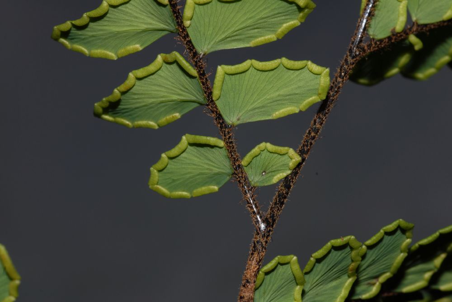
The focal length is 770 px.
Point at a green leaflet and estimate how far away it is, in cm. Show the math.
Position in the image: (268, 89)
Endpoints: (213, 95), (328, 80)
Apparent size = √((328 − 213)² + (95 − 80)²) = 116 px
Actual size ≈ 1.6 cm
Depth = focal length × actual size ÷ apparent size = 770 × 1.6 ÷ 116 = 10.6 cm
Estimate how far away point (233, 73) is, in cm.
10.4
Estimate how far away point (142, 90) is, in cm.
10.5
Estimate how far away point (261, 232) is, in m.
0.105
